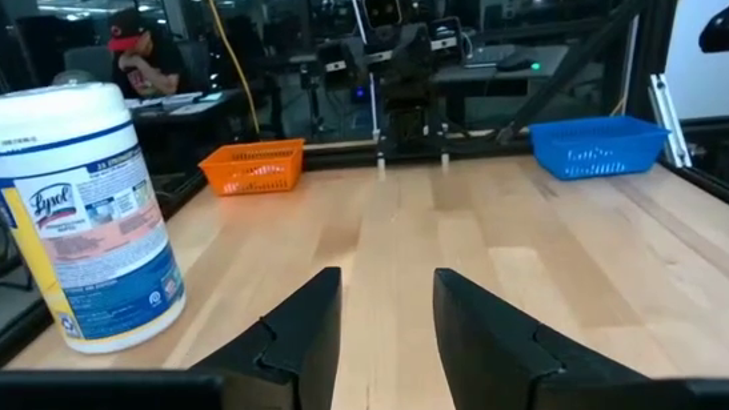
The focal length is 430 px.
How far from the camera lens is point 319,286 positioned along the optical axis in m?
0.09

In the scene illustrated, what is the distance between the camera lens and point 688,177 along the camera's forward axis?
1.920ft

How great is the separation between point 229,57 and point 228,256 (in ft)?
8.51

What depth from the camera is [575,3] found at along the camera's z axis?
269.5 cm

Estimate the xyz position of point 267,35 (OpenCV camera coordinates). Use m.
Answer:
(-0.654, -1.136, 2.881)

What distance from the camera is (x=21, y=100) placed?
28.6cm

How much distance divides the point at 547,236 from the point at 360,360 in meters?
0.26

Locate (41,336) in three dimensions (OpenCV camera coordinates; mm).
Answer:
(-297, 121, 381)

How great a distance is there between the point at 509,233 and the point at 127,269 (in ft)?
1.24

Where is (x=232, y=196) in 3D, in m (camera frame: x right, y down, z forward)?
(-0.208, -0.013, 0.673)

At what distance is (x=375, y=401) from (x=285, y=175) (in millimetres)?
445

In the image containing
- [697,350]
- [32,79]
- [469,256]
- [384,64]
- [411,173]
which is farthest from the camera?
[32,79]

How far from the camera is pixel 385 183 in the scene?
2.179 feet

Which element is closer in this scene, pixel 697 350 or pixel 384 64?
pixel 697 350

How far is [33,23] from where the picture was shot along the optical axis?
2.99m

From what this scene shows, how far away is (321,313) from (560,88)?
72.5 centimetres

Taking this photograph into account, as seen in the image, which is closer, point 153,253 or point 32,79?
point 153,253

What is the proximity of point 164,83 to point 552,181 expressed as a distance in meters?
2.43

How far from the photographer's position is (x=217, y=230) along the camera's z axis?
55.7cm

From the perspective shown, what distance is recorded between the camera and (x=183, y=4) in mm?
2808

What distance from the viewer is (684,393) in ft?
0.12

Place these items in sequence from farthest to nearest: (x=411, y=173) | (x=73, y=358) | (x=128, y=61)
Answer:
(x=128, y=61)
(x=411, y=173)
(x=73, y=358)
